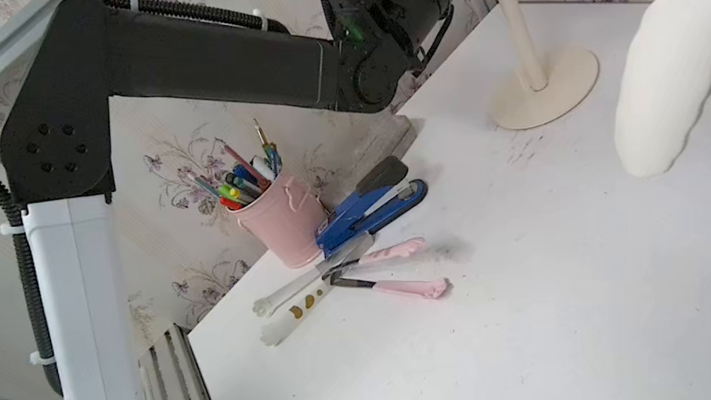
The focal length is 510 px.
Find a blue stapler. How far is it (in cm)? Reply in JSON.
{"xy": [374, 206], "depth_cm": 64.4}
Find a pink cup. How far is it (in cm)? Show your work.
Position in the image: (284, 219)
Endpoints: (264, 244), (318, 199)
Size in pixels = sqrt((318 - 264)^2 + (244 - 199)^2) = 70 px
Real size: about 8.6 cm
Depth = focal length * real size / size in pixels = 510 * 8.6 / 70 = 62.7 cm
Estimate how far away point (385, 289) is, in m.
0.567
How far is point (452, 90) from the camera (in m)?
0.760
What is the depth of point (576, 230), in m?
0.481
